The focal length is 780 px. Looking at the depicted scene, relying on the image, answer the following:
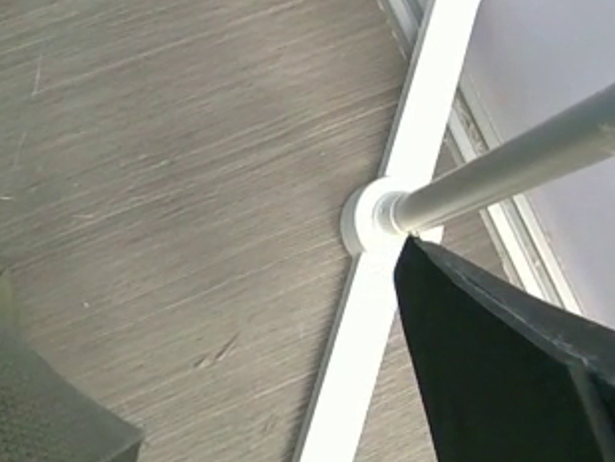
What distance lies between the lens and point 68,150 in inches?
18.32

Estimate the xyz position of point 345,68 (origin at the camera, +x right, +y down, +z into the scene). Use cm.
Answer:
(2.4, -10.8, 52.3)

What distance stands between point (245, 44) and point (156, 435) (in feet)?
0.821

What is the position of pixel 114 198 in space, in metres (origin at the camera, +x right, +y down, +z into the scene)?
(-0.118, -0.020, 0.468)

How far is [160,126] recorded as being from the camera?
1.586ft

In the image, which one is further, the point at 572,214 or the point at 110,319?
the point at 572,214

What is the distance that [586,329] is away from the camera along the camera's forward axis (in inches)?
4.18

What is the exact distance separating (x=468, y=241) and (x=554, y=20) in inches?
5.78

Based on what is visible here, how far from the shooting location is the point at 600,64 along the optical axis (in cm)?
48.4

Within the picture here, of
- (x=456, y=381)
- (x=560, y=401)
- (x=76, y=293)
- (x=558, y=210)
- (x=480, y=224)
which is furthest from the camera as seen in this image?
(x=558, y=210)

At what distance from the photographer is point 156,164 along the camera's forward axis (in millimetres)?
479

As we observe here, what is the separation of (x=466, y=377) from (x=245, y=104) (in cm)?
39.7

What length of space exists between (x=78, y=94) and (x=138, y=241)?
101 millimetres

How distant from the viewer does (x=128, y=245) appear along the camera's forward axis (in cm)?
46.6

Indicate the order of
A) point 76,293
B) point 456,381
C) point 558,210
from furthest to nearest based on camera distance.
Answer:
1. point 558,210
2. point 76,293
3. point 456,381

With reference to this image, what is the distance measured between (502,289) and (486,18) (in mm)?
466

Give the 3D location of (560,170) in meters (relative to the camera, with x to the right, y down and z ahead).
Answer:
(0.097, -0.025, 0.324)

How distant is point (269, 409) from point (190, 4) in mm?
261

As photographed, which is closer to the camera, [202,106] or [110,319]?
[110,319]

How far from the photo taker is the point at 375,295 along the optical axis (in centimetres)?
48.1

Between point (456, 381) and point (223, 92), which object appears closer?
point (456, 381)

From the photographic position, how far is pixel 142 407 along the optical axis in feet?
1.489

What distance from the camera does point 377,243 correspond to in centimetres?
48.0
